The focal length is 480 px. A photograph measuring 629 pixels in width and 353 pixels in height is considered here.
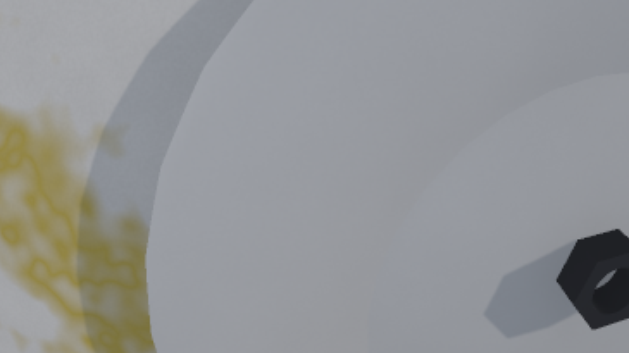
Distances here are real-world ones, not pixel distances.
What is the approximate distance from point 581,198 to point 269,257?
0.066 metres

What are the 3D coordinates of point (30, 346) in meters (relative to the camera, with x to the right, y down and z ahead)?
(-0.084, 0.047, 0.116)

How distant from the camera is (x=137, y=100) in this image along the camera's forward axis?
9.0cm

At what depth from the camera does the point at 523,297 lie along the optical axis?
0.100 m

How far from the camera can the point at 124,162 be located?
9.5cm

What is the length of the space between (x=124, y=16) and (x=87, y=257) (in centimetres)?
5.6

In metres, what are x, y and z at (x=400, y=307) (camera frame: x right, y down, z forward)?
(0.019, 0.029, 0.101)

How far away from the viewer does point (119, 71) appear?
0.088 meters

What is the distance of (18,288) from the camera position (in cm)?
10.8

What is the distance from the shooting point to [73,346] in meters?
0.115

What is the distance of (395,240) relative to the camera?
0.313 ft

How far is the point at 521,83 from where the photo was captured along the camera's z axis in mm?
81

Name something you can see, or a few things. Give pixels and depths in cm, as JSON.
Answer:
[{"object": "nut", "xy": [619, 286], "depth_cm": 9.4}, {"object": "plate", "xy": [471, 178], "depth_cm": 9.0}]
